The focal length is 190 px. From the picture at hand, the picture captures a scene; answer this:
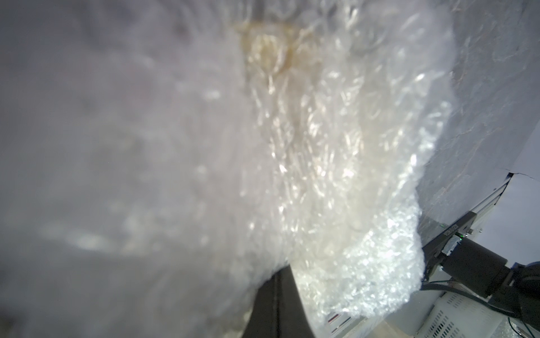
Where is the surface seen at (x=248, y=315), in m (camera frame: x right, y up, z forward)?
(-0.010, -0.065, 0.087)

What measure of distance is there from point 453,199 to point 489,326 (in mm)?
484

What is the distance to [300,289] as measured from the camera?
0.102 m

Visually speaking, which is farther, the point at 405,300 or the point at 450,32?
the point at 405,300

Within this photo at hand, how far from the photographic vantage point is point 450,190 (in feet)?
0.750

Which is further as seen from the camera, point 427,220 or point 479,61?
point 427,220

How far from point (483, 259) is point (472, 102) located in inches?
9.00

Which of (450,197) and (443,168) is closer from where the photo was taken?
(443,168)

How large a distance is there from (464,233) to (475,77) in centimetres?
27.8

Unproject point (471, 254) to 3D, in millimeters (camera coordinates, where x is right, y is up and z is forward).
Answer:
(286, -116, 267)

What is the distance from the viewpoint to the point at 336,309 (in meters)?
0.118

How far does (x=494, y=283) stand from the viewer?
9.83 inches

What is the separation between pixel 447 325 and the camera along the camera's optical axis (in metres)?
0.511

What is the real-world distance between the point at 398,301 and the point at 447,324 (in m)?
0.631

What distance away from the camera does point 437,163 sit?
17.5cm

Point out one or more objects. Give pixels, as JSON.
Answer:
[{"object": "yellowish plate", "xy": [269, 49]}]

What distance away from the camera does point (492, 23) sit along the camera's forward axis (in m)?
0.129

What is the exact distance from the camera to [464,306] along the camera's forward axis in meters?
0.495
